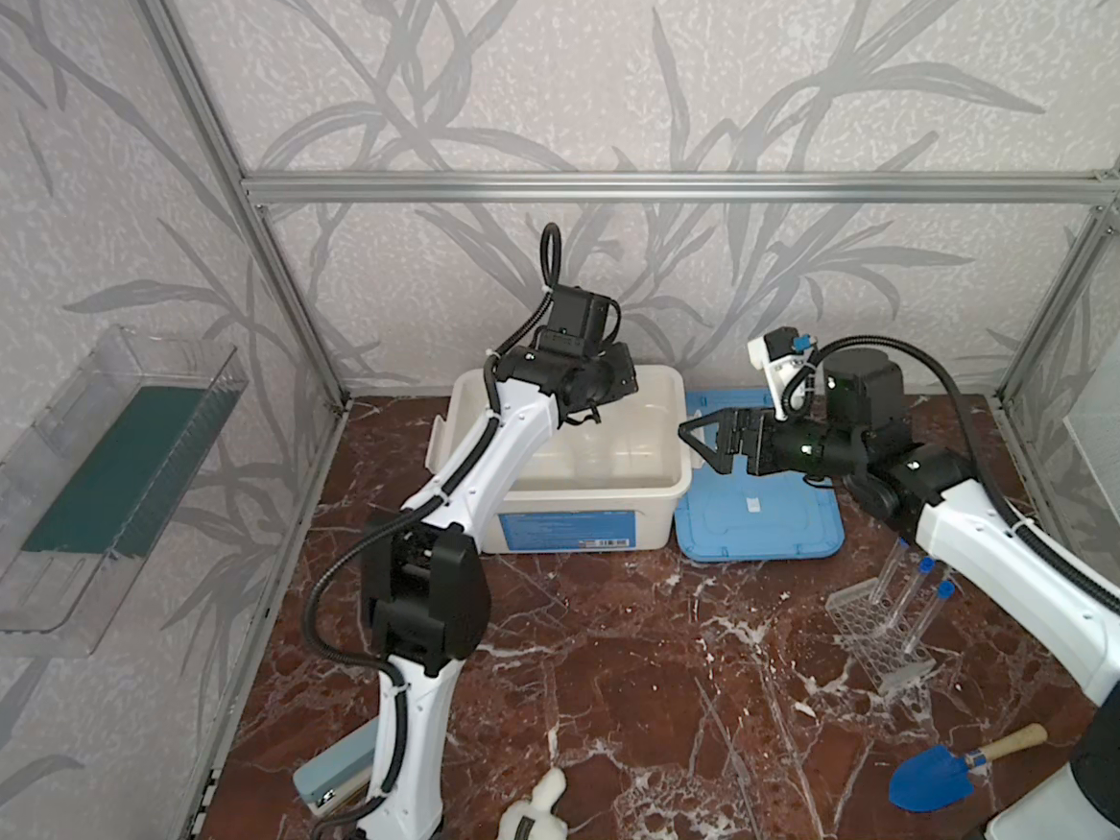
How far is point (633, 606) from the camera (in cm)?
97.6
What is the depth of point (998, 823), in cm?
64.1
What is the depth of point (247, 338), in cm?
102.0
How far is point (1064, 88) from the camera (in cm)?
89.2
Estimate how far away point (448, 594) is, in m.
0.559
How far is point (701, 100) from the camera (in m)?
0.904
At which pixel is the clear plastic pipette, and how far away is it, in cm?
(739, 763), 84.0 cm
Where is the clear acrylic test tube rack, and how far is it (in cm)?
(868, 616), 94.4 cm
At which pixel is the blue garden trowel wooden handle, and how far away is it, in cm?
(933, 778), 84.1 cm
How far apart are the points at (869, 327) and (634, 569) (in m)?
0.577
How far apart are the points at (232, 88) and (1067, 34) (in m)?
1.018
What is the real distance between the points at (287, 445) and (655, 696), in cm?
71.0
